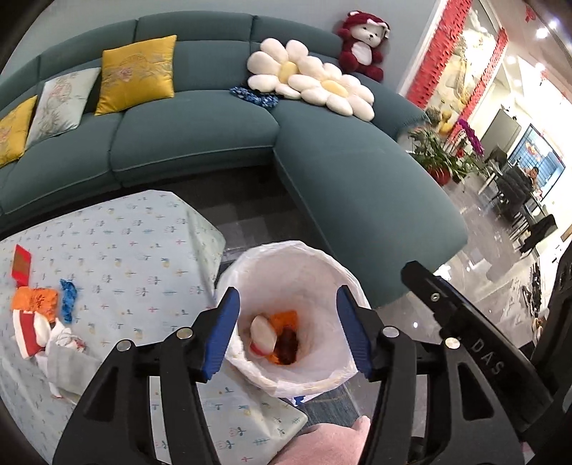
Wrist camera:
Of the dark red scrunchie at (286, 345) and the spot at pixel (403, 187), the more remote from the camera is the spot at pixel (403, 187).
Along the camera's viewing axis, the red-and-white paper cup at (263, 336) is 42 centimetres out.
The distance from the spot at pixel (403, 187) to the light patterned cloth at (136, 258) is 84 centimetres.
